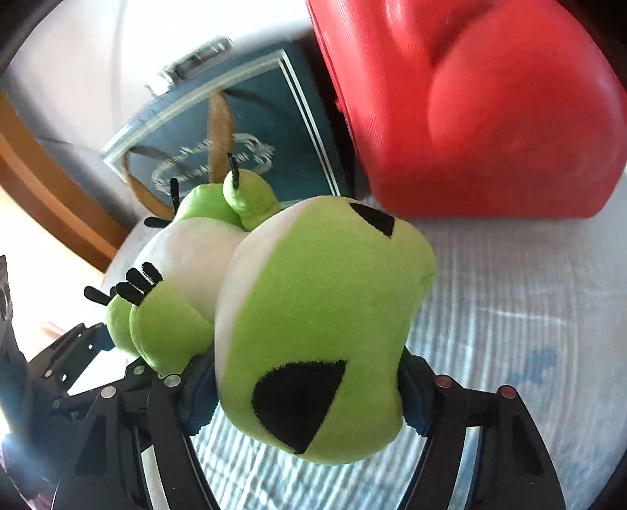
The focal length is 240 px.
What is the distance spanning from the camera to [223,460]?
6.13 inches

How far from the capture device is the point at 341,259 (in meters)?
0.087

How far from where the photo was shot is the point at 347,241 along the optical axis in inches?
3.60

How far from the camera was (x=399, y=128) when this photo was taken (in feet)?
0.374

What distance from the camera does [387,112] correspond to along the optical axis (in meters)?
0.108

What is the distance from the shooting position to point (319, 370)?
0.272 feet

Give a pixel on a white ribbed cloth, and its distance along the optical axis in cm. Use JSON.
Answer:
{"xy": [510, 298], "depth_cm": 14.8}

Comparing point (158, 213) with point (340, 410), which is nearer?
point (340, 410)

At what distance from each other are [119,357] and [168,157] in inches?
11.04

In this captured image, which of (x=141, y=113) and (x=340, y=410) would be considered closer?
(x=340, y=410)

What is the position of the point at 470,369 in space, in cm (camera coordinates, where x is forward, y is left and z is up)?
(13.8, -11.9, -7.5)

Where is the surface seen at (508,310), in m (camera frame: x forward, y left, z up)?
(0.145, -0.161, -0.035)

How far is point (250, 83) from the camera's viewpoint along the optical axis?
0.410 ft

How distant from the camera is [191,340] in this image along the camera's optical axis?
0.364 ft

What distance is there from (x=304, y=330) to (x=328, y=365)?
0.051ft

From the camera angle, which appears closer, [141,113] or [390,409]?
[390,409]

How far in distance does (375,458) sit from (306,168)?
0.766ft

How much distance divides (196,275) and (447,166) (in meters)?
0.162
